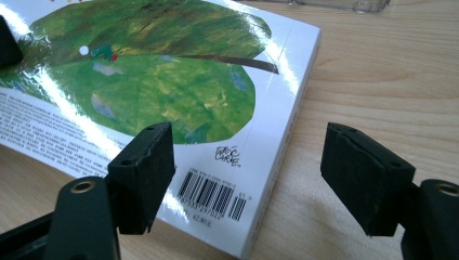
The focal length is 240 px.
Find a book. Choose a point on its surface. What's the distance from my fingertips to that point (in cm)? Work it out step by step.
Where the fingertips would meet: pixel (247, 143), depth ≈ 11.2 cm
Book: pixel (135, 63), depth ≈ 13.3 cm
Ahead = object depth - fingertip depth = 13.3 - 11.2 = 2.1 cm
Right of the fingertips ≈ -6.2 cm
Down from the fingertips ≈ -4.4 cm
Total distance = sqrt(ahead^2 + right^2 + down^2) = sqrt(2.1^2 + (-6.2)^2 + (-4.4)^2) = 7.9 cm
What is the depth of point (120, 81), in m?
0.129
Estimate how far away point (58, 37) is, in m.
0.139
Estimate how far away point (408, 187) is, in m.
0.061
